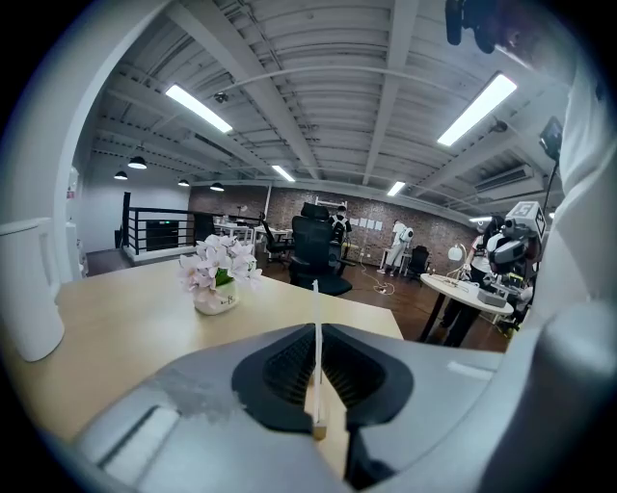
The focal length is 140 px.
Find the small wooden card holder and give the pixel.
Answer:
[317,429]

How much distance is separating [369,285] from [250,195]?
4.17m

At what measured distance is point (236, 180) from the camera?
4.14 metres

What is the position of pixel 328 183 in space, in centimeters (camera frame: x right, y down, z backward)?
(51.6, -195.9, -411.2)

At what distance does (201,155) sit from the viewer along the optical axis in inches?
119.79

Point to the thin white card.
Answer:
(315, 317)

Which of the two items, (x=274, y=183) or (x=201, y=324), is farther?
(x=274, y=183)

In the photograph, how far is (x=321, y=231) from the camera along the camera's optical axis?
4.912 ft

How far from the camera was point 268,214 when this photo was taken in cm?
443.5

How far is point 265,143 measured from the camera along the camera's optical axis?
2800mm

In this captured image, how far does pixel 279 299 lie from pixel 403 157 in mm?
3330

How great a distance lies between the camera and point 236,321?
30.5cm

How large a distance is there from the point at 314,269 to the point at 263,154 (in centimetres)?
346.0

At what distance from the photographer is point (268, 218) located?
4448 millimetres

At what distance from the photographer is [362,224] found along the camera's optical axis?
4.09 metres

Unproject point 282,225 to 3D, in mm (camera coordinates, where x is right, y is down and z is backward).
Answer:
(-867, -712, -4413)

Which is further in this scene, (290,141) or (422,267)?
(422,267)

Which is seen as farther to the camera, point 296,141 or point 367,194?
point 367,194

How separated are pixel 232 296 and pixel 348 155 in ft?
11.44
